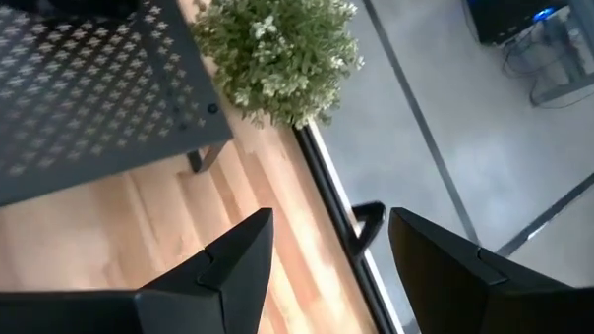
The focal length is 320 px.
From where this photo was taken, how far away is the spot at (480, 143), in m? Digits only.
2.004

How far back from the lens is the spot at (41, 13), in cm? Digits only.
22.8

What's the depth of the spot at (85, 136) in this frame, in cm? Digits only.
24.1

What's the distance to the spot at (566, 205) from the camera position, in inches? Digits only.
87.1

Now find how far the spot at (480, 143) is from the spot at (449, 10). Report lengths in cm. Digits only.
105.8

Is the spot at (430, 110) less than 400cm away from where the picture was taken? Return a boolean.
true

